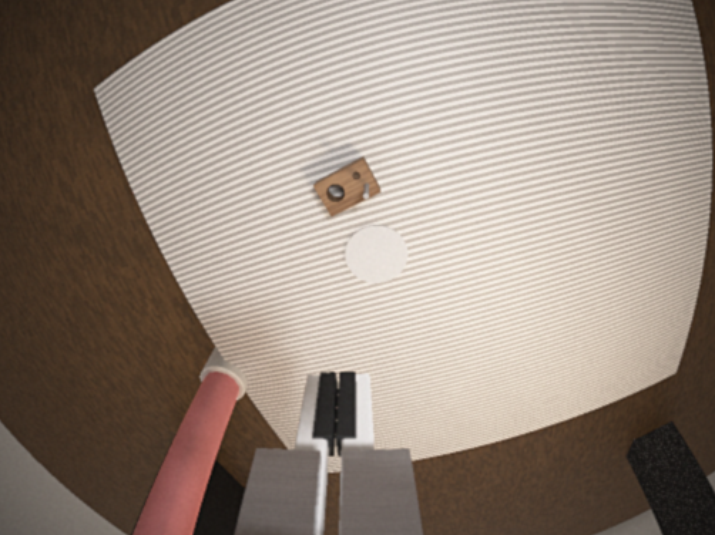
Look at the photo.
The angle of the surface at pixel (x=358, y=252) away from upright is 90°.
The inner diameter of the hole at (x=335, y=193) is 0.023 metres.
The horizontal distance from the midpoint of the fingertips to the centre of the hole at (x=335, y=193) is 0.031 metres.
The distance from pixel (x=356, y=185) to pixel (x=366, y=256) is 0.110 metres.
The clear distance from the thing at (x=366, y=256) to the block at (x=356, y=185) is 0.039 metres.
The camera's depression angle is 64°.
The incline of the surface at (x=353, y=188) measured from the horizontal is 0°.
